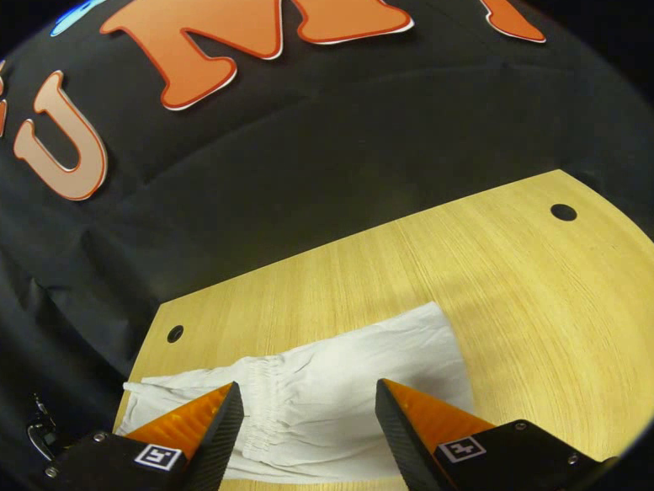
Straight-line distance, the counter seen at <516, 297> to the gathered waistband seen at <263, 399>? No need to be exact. 353 mm
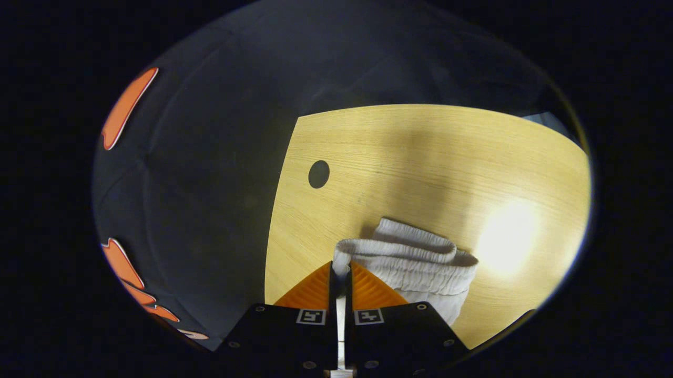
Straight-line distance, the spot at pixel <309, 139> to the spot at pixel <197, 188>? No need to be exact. 269 mm
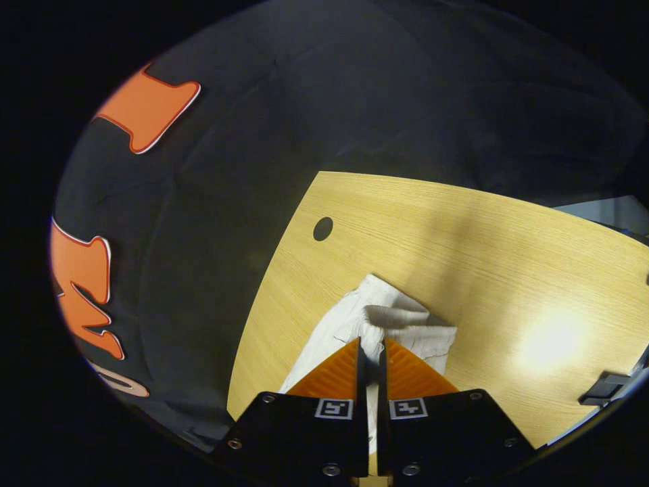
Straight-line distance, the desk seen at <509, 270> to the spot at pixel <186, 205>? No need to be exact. 528 mm
